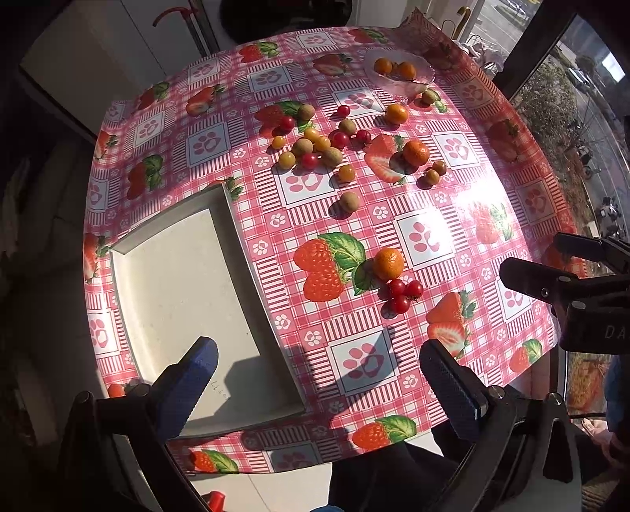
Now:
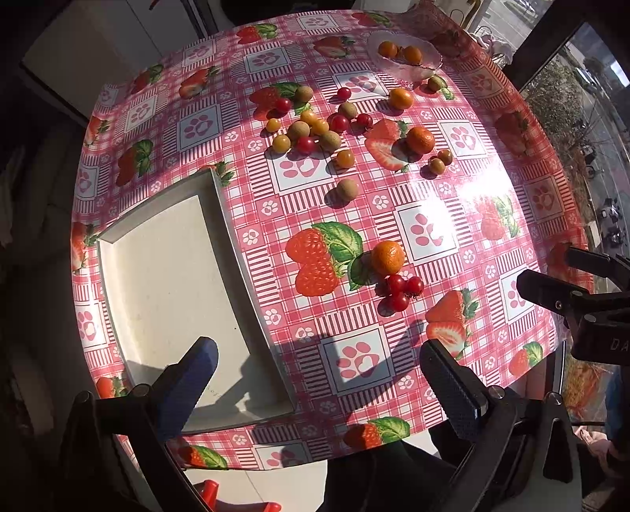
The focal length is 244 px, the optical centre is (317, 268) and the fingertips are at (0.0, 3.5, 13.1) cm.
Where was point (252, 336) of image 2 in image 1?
[263, 340]
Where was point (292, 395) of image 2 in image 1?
[303, 396]
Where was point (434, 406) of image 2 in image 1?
[437, 405]
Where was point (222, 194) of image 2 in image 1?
[232, 207]
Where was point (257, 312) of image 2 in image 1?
[269, 318]
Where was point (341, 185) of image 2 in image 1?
[343, 198]
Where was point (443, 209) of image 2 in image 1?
[440, 217]
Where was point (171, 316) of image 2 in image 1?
[184, 324]
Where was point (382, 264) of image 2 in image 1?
[384, 270]
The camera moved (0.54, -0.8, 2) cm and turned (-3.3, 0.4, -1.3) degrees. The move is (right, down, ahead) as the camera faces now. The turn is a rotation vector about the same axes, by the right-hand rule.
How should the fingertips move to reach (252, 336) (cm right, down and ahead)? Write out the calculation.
Match in image 1: (263, 340)
Lens distortion: small
Corrected for the turn = (263, 340) rotated by (3.3, -0.4, 1.3) degrees = (261, 324)
Parallax in y = 324 − 336 = -12 px
Pixels from centre = 324 − 268 = 56 px
Depth = (focal length × move down − pixels from centre × move ahead) ÷ parallax = (244 × (-0.8) − 56 × 2) ÷ (-12) = (-195.2 − 112) ÷ (-12) = -307.2 ÷ (-12) = 25.6 cm
Right of the camera ≈ -7.2 cm
Down from the camera ≈ 7.5 cm
From the fingertips = (right, down, depth) − fingertips = (-7.2, 7.5, 25.6) − (0.0, 3.5, 13.1) = (-7.2, 4.0, 12.5) cm
Would the fingertips close on that exact spot? no
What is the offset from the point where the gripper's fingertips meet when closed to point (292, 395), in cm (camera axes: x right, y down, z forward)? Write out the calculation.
Match in image 1: (303, 396)
Lens distortion: noticeable, but triangulation still works here
Corrected for the turn = (303, 396) rotated by (3.3, -0.4, 1.3) degrees = (299, 378)
Parallax in y = 378 − 395 = -17 px
Pixels from centre = 378 − 268 = 110 px
Depth = (focal length × move down − pixels from centre × move ahead) ÷ parallax = (244 × (-0.8) − 110 × 2) ÷ (-17) = (-195.2 − 220) ÷ (-17) = -415.2 ÷ (-17) = 24.4 cm
Right of the camera ≈ -2.7 cm
Down from the camera ≈ 14.1 cm
From the fingertips = (right, down, depth) − fingertips = (-2.7, 14.1, 24.4) − (0.0, 3.5, 13.1) = (-2.7, 10.6, 11.3) cm
Would the fingertips close on that exact spot? no
